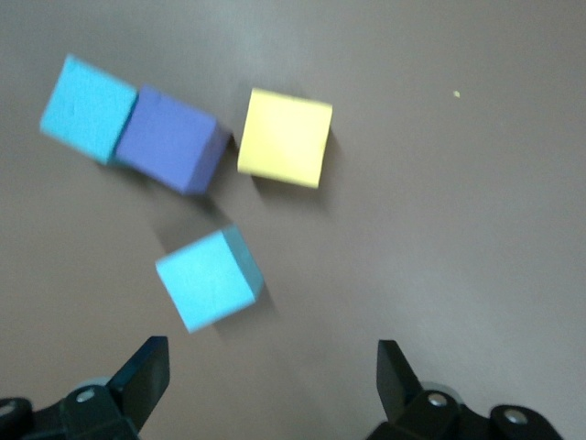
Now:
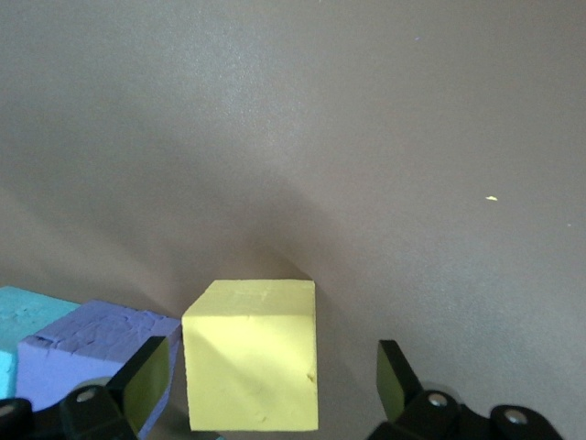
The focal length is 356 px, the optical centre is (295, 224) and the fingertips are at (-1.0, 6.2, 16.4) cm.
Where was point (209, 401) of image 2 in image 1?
[253, 147]
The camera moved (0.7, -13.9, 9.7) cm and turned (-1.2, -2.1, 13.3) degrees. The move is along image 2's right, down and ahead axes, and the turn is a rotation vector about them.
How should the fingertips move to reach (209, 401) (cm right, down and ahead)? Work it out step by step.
Same point in image 1: (253, 147)
Lens distortion: small
Without the rotation = (253, 147) rotated by (1.2, 2.1, -13.3) degrees = (248, 150)
Shift in y = 150 − 401 = -251 px
Pixels from centre = 150 − 224 = -74 px
Depth = (focal length × move down − pixels from centre × move ahead) / shift = (356 × (-13.9) − (-74) × 9.7) / (-251) = (-4948.4 − (-717.8)) / (-251) = -4230.6 / (-251) = 16.9 cm
Right of the camera ≈ -4.2 cm
Down from the camera ≈ 8.5 cm
Offset = (right, down, depth) − fingertips = (-4.2, 8.5, 16.9) − (-1.0, 6.2, 16.4) = (-3.2, 2.3, 0.5) cm
Would the fingertips close on that exact spot? no
